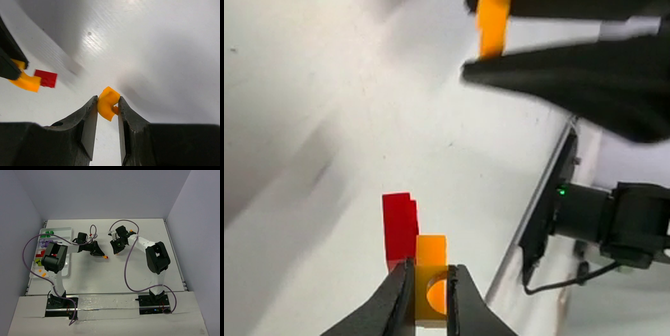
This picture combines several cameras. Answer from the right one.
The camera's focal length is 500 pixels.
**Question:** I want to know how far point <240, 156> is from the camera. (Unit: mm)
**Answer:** 147 mm

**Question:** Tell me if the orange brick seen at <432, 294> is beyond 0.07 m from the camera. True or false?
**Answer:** True

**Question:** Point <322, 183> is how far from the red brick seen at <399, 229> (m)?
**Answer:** 0.042 m

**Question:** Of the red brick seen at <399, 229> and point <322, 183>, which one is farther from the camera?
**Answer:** Point <322, 183>

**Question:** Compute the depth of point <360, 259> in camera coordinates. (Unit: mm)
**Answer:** 222 mm

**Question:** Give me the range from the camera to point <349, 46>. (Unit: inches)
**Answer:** 7.2 in

